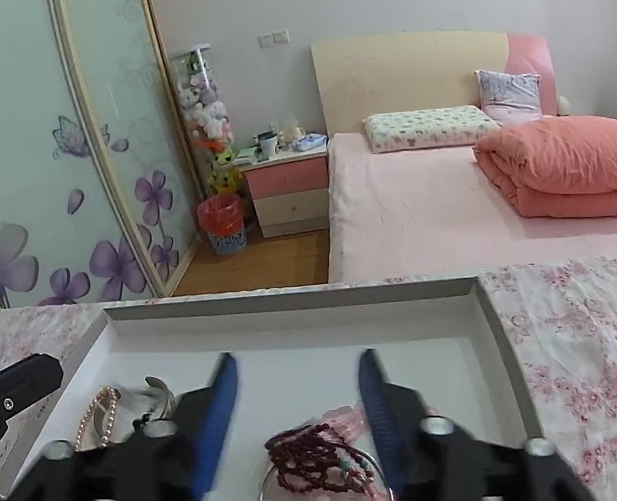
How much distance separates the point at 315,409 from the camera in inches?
8.05

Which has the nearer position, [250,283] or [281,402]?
[281,402]

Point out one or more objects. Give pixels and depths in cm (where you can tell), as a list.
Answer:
- silver cuff [162, 392]: 22.9 cm
- flowered wardrobe [14, 129]: 83.0 cm
- dark red bead string [308, 452]
- white shallow tray [288, 301]: 26.5 cm
- pearl bracelet [102, 418]

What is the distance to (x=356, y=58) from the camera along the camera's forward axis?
1.754 meters

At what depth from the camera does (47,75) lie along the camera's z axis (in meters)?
0.962

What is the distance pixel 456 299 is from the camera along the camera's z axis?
24.2 cm

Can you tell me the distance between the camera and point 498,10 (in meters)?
1.534

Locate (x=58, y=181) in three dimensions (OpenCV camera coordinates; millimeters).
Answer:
(-926, -273, 1058)

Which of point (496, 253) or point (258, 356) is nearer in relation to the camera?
point (258, 356)

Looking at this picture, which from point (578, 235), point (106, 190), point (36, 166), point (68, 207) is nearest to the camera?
point (578, 235)

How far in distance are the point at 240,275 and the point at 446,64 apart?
164.5 cm

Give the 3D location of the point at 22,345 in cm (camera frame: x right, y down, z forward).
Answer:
(-35.6, 11.2, 32.2)

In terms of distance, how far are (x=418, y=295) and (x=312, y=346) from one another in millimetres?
86

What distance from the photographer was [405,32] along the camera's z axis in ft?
5.560

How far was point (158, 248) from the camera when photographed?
1679mm

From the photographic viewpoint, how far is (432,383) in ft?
0.667

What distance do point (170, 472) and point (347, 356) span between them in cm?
18.9

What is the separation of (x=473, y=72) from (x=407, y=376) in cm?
206.1
